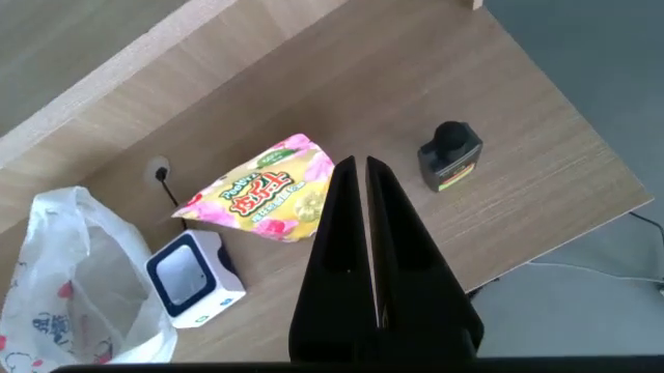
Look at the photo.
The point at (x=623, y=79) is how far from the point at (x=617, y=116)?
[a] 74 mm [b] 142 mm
b
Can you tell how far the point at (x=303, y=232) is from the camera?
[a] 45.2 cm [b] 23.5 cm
a
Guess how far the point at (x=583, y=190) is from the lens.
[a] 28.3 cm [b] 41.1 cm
b
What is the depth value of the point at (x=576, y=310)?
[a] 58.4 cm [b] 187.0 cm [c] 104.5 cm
c
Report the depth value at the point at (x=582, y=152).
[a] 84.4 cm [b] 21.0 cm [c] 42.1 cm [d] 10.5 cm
c
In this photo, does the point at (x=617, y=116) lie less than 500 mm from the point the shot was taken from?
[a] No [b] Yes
a
